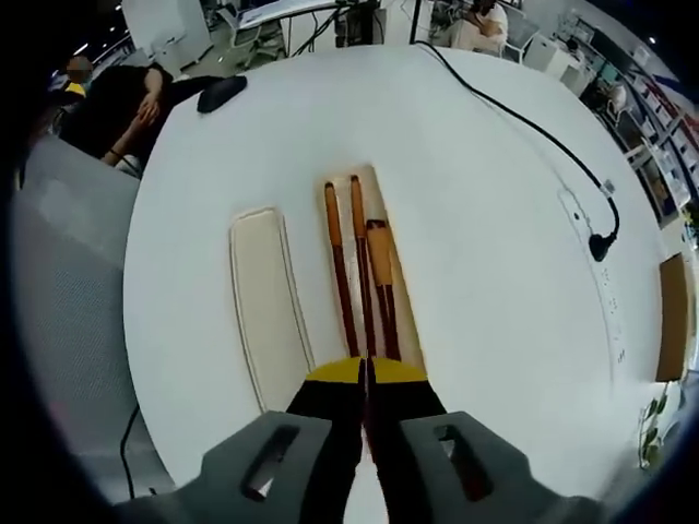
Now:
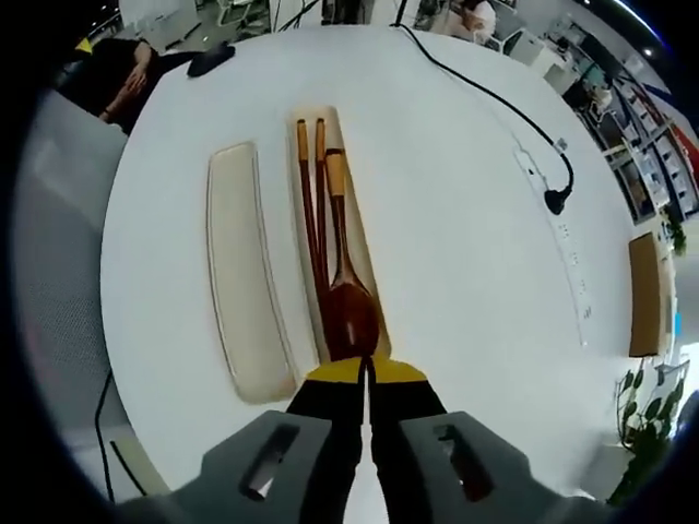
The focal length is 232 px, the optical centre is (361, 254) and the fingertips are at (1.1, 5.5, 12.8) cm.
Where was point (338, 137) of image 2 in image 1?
[378, 201]
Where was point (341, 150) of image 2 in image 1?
[384, 220]
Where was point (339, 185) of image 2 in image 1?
[385, 270]
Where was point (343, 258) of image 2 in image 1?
[394, 354]
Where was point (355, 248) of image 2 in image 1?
[406, 338]
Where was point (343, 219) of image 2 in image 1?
[393, 315]
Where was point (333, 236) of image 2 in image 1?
[383, 336]
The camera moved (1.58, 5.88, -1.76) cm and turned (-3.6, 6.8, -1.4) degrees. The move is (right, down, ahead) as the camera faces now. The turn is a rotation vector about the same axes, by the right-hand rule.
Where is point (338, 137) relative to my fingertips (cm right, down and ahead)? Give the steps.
Same point in image 1: (378, 201)
Lens distortion: too large to triangulate
Depth ≈ 20.2 cm
Right of the camera ≈ -2.3 cm
Down from the camera ≈ -11.3 cm
From the fingertips = (right, down, depth) - fingertips = (-2.3, -11.3, 20.2) - (1.1, 5.5, 12.8) = (-3.4, -16.8, 7.4) cm
Between the fingers? no
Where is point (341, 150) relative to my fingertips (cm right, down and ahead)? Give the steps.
Same point in image 1: (384, 220)
Lens distortion: too large to triangulate
Depth ≈ 19.7 cm
Right of the camera ≈ -1.8 cm
Down from the camera ≈ -9.6 cm
From the fingertips = (right, down, depth) - fingertips = (-1.8, -9.6, 19.7) - (1.1, 5.5, 12.8) = (-2.9, -15.1, 6.9) cm
Between the fingers? no
